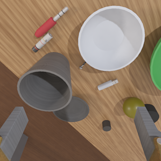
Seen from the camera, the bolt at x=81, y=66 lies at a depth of 27.5 cm.
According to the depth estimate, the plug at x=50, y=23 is 22.4 cm from the camera.
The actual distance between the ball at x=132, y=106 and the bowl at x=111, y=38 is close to 14.7 cm.
